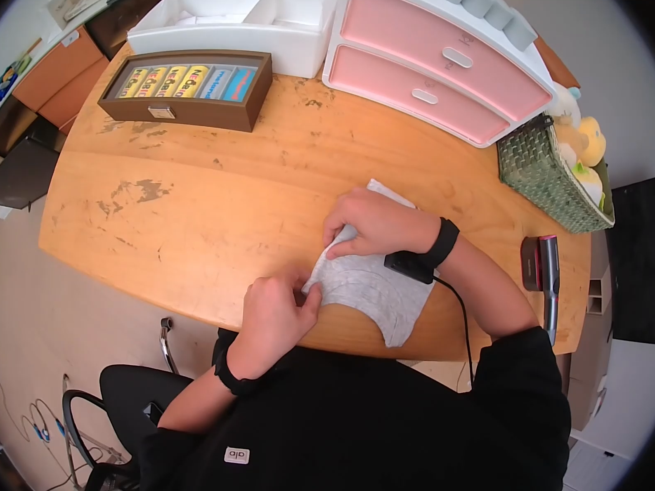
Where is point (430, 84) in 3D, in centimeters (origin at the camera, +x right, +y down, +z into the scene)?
(17.1, -26.0, 32.6)

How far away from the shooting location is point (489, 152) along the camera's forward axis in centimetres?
43.9

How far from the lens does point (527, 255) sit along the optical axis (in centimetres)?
41.7

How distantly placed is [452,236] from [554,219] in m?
0.47

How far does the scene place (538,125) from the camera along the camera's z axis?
308 mm

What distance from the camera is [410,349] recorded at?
37.8cm

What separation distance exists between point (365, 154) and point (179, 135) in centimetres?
31.5

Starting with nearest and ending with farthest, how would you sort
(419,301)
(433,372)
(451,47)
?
(451,47) < (419,301) < (433,372)

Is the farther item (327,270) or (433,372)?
(433,372)

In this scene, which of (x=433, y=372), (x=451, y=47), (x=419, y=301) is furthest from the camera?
(x=433, y=372)

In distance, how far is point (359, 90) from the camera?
1.244 ft

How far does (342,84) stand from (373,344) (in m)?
0.44

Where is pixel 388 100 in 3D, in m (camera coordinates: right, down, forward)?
(0.110, -0.254, 0.385)

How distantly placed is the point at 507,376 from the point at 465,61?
0.84m

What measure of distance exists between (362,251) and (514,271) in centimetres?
37.5

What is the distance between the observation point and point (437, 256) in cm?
28.0

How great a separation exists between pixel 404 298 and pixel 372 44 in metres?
0.38

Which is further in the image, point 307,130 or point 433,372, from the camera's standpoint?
point 433,372

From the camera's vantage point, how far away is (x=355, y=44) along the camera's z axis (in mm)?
277

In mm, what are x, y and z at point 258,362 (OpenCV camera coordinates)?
(-76, 131, 254)

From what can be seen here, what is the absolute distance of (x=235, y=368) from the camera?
0.830 ft

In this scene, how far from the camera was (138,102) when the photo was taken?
10.85 inches
